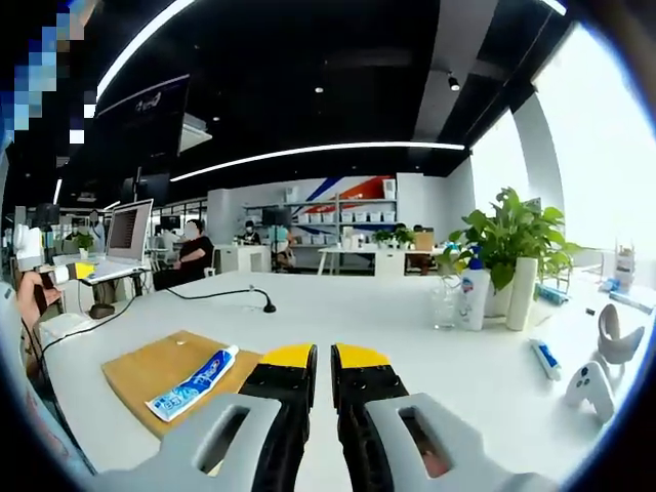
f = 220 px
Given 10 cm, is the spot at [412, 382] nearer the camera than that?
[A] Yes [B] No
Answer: [B]
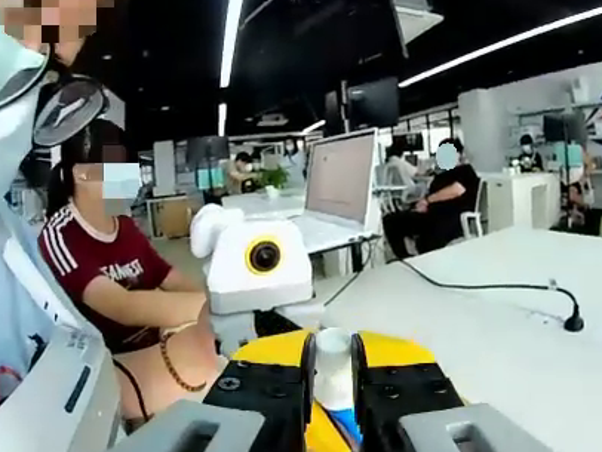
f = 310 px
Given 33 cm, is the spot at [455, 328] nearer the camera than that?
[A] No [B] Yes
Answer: [A]
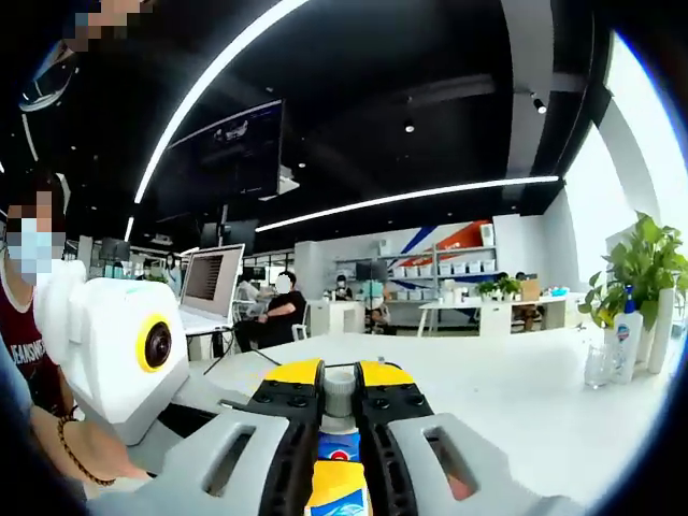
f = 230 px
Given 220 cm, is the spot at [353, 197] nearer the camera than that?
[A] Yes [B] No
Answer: [B]
